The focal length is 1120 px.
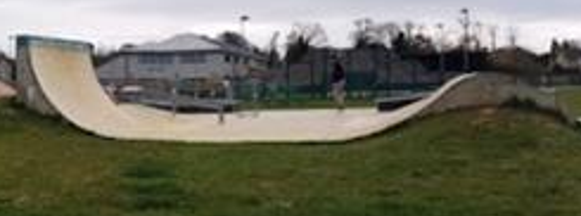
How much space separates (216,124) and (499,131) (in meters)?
8.05

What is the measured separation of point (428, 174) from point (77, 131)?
718cm

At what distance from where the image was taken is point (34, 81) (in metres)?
17.7

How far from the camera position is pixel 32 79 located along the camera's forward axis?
17.7m

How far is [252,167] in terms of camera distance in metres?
12.3

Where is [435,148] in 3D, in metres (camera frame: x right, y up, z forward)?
(1.69, -0.47, 13.07)

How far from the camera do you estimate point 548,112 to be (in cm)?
1613

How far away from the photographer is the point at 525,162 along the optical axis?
40.7ft

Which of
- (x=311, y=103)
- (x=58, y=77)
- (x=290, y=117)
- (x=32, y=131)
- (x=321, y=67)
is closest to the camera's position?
(x=32, y=131)

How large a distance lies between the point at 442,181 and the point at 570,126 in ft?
17.3

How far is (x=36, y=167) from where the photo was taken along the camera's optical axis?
40.2 ft

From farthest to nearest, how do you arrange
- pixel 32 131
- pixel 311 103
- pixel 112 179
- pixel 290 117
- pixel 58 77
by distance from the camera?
1. pixel 311 103
2. pixel 290 117
3. pixel 58 77
4. pixel 32 131
5. pixel 112 179

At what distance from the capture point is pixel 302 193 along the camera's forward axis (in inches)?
409

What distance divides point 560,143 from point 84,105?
9081 mm

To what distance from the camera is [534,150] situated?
13065 mm

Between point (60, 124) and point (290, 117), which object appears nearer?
point (60, 124)

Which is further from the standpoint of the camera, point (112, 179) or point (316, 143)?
point (316, 143)

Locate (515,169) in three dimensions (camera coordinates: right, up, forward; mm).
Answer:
(2422, -667, 11959)

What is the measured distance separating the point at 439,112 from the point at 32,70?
6.46 meters

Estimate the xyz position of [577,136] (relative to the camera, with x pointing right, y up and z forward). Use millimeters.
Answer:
(3736, -377, 14402)

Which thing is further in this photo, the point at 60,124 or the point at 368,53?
the point at 368,53

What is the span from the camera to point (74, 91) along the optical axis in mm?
19931

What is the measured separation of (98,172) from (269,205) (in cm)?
283
